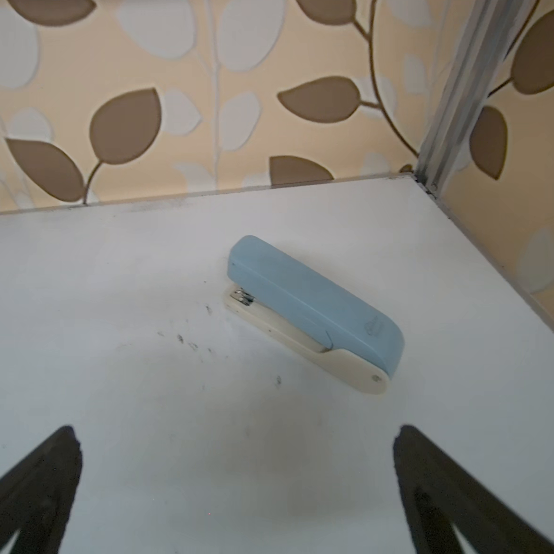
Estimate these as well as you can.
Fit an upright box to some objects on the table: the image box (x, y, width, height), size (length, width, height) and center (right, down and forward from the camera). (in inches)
1. blue stapler: [225, 236, 179, 158], [5.6, 1.4, 2.5], [0.9, 1.1, 10.3] in

